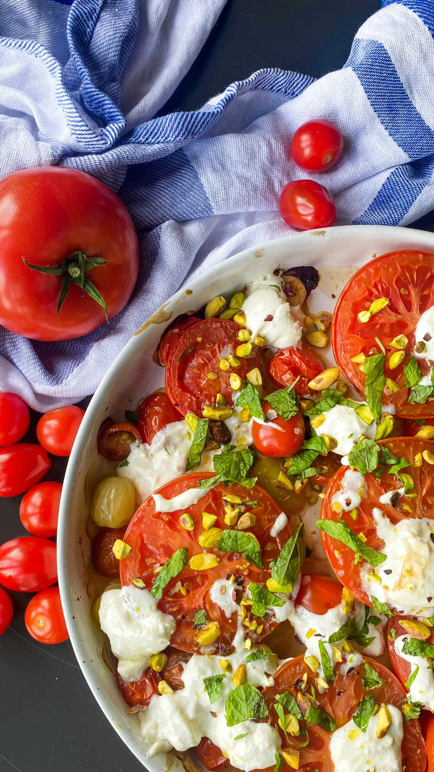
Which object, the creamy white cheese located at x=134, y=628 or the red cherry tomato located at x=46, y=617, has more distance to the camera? The red cherry tomato
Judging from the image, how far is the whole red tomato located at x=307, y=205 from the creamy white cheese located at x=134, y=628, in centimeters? 22.2 cm
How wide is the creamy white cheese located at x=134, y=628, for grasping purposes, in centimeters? 3.3 cm
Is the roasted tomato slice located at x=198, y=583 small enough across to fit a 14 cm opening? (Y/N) Y
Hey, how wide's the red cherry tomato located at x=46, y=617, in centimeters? 2.1 cm
